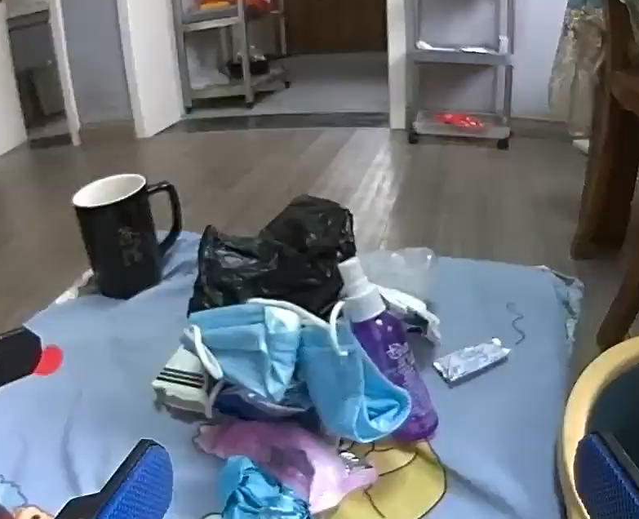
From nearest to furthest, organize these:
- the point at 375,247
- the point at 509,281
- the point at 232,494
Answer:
the point at 232,494, the point at 509,281, the point at 375,247

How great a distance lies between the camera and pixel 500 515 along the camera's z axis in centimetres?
25.5

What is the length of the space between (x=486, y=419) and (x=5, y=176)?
7.958 ft

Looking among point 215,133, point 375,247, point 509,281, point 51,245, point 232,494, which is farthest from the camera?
point 215,133

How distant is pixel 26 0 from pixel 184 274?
396.0cm

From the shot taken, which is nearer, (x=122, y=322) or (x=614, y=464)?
(x=614, y=464)

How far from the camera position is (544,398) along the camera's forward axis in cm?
33.3

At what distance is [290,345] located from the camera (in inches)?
10.50

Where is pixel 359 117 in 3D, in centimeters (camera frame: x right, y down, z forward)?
(15.5, -58.6, 200.5)

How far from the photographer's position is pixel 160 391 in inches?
14.56

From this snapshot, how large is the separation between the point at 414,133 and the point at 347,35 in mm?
2121

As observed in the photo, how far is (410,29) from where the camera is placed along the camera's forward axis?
160.5 centimetres

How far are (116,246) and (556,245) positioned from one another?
886 millimetres

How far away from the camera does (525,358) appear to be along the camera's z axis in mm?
371

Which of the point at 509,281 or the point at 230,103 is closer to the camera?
the point at 509,281

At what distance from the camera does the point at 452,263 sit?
1.656ft

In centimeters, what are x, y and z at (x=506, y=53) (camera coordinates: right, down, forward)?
(56.8, -66.1, 141.1)

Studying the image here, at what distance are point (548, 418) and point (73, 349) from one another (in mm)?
416

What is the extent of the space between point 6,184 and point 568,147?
2.302m

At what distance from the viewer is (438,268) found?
497mm

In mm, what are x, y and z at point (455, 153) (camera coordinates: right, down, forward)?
(430, -344, 1548)

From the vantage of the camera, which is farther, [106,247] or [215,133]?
[215,133]

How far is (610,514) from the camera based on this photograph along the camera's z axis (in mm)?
80
